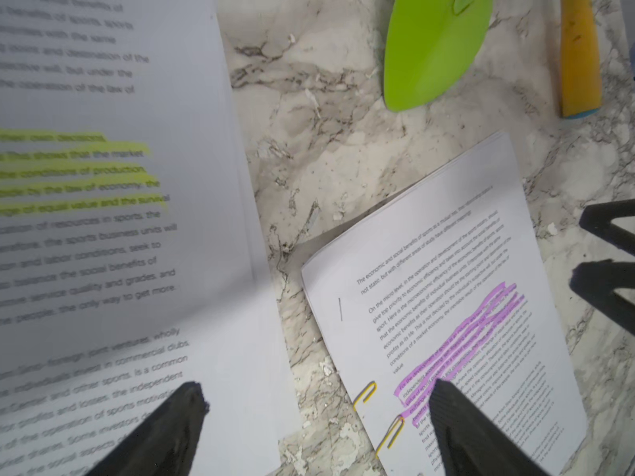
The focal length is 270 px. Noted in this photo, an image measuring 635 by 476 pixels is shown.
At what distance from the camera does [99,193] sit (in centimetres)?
11.1

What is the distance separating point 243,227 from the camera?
5.39 inches

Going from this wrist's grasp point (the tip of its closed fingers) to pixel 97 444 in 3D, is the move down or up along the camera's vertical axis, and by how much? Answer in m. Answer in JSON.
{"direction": "down", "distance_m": 0.031}

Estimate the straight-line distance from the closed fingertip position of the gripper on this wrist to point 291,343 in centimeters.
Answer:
5.5

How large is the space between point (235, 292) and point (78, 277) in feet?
0.21

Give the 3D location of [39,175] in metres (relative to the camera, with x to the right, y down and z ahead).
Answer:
(-0.111, -0.023, 0.103)

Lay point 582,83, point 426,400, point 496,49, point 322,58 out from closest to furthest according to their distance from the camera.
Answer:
1. point 322,58
2. point 426,400
3. point 496,49
4. point 582,83

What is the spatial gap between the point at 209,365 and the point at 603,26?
483 mm

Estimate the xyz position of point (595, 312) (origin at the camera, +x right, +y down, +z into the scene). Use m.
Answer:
(0.298, 0.075, 0.293)

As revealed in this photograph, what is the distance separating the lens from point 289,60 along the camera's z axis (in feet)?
0.49

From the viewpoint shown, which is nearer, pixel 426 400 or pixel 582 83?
pixel 426 400

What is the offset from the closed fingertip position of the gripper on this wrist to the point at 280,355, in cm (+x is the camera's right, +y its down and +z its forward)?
(-1.8, 0.8, 5.0)

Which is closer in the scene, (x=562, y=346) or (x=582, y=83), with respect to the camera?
(x=582, y=83)

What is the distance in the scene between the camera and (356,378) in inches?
6.43

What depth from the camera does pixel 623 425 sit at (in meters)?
0.32

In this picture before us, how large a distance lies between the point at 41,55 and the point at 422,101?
19.2 cm

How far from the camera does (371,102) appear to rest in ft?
0.56

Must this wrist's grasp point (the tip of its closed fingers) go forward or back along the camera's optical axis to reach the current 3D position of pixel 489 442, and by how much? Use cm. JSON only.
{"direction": "back", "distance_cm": 2.7}

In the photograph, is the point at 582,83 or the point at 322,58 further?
the point at 582,83

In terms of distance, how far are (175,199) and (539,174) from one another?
0.30 m

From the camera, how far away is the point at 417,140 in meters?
0.19

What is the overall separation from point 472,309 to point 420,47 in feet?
0.58

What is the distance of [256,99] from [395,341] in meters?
0.16

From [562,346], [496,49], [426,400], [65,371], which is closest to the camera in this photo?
[65,371]

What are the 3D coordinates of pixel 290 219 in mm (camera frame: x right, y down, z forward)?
(-15, -9, 148)

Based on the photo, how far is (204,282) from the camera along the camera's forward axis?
12.9 centimetres

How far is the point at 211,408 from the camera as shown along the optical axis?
0.425ft
